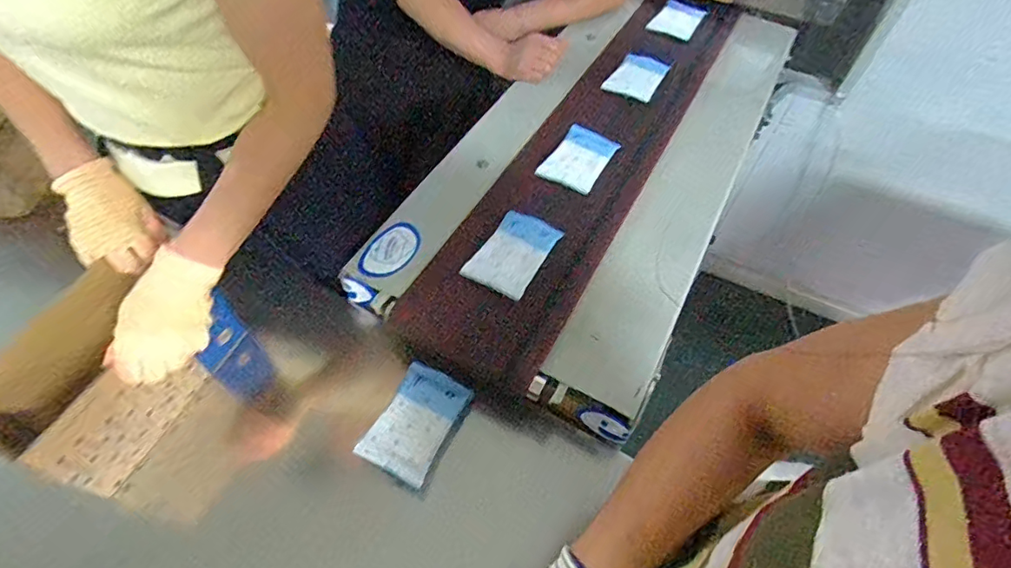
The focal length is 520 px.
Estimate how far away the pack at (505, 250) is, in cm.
69.4
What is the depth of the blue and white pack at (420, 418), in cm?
62.4
